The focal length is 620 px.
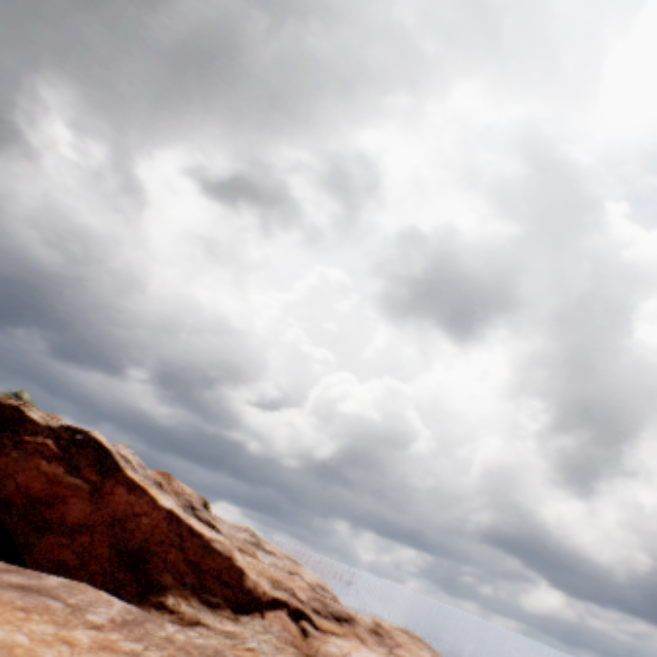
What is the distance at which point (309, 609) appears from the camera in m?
44.9

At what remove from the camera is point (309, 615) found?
4430cm

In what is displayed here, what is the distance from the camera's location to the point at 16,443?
138 feet

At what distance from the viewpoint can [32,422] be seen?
142 feet

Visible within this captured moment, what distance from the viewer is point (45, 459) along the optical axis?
136 ft

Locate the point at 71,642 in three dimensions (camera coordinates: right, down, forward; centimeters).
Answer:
(-886, 1107, 2184)

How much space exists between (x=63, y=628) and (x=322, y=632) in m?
25.5

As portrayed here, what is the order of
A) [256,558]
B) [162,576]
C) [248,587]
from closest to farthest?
1. [162,576]
2. [248,587]
3. [256,558]

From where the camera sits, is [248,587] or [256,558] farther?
[256,558]

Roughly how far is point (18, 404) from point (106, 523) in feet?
41.2

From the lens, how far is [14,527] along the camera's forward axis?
38.6 m

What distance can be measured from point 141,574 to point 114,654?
693 inches

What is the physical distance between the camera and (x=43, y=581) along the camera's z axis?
25.8 m

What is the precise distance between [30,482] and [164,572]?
396 inches

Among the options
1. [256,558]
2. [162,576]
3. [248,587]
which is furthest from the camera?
[256,558]

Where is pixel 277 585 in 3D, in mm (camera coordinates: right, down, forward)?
(-3503, 18944, 44548)

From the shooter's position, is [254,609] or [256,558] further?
[256,558]

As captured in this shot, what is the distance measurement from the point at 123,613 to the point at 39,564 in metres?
14.8

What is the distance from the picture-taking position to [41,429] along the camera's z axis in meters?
43.0

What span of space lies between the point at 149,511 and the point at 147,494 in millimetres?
1126

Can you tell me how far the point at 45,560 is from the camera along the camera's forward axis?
123 feet

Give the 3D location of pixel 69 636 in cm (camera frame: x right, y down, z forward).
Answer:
(-906, 1103, 2219)
